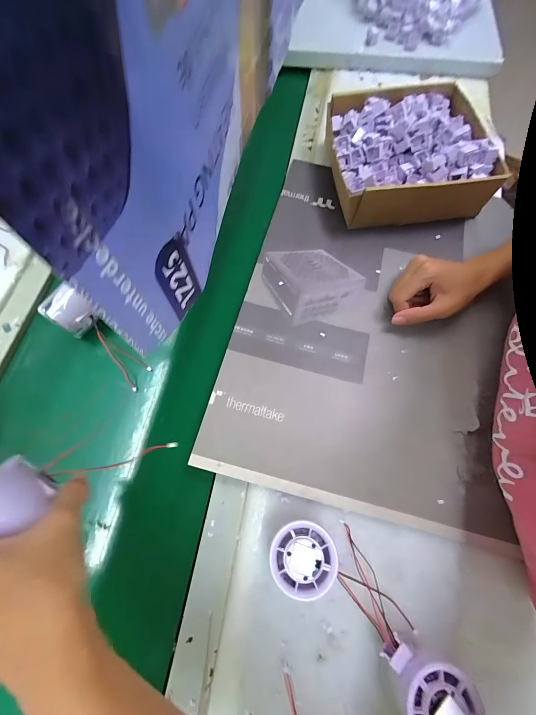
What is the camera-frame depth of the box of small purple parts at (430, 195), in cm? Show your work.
Edge pixels: (328, 158), (505, 158)
Actual size across the view ≈ 26.5 cm
Apparent size = 505 − 328 = 177 px
Focal length ≈ 300 px
Distance = focal length × actual size / apparent size = 300 × 26.5 / 177 = 44.9 cm
